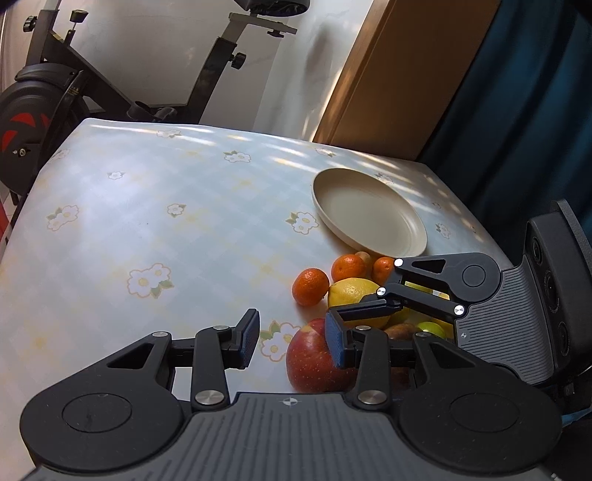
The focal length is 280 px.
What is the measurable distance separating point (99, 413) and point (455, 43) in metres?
0.823

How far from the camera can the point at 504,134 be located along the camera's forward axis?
1.784 ft

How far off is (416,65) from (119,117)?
0.828 m

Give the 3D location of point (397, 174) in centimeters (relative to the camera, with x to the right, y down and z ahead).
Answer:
(25.1, -18.0, 60.4)

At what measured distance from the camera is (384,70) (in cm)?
49.7

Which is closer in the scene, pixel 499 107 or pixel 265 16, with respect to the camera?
pixel 499 107

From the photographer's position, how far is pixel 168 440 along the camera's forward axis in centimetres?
4.4

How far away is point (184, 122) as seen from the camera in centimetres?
76.3

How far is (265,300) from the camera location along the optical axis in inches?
10.61

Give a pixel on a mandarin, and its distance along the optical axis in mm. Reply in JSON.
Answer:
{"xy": [310, 286], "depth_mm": 256}

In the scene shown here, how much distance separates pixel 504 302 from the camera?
0.457 feet

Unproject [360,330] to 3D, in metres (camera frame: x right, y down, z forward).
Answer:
(0.029, 0.033, 0.110)

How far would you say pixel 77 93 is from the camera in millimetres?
509

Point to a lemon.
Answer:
(357, 295)

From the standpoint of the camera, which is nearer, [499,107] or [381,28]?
[381,28]

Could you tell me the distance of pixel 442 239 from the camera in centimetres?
46.6

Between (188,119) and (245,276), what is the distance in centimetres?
70.8

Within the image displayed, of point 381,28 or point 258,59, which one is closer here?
point 381,28

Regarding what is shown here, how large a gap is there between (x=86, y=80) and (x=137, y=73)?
32.3 cm
